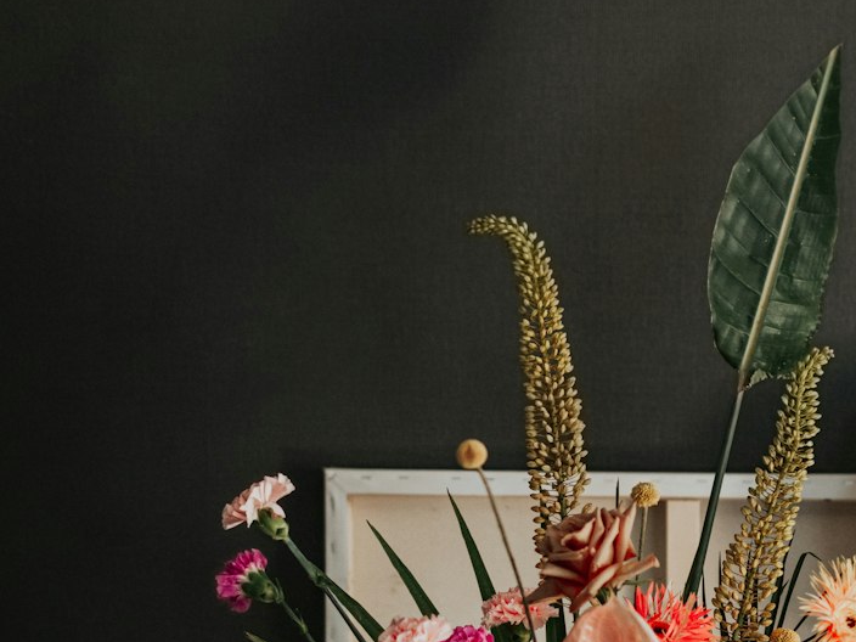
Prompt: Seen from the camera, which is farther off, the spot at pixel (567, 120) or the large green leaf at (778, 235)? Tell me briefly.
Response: Farther: the spot at pixel (567, 120)

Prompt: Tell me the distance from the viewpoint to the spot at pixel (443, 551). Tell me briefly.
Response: About 2.25m from the camera.

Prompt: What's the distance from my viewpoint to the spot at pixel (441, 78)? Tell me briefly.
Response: Estimated at 2.28m.

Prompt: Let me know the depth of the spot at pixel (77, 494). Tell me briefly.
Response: Somewhere near 2.28m.

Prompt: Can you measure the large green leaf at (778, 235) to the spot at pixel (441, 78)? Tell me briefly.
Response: Roughly 0.54m in a straight line.

